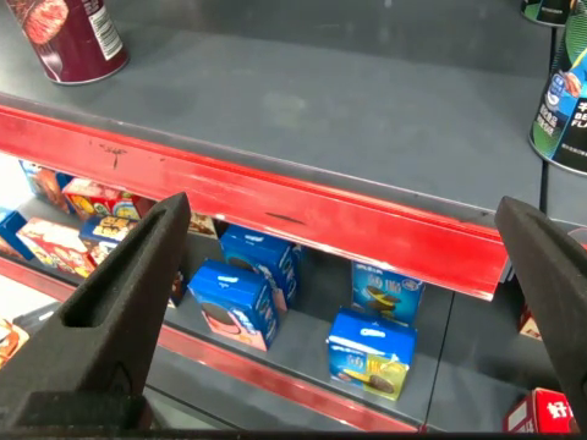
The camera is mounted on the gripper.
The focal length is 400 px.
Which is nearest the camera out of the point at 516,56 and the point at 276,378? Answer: point at 516,56
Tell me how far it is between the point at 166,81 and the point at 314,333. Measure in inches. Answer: 16.4
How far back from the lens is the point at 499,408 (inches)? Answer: 20.1
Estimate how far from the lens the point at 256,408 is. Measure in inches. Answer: 26.2
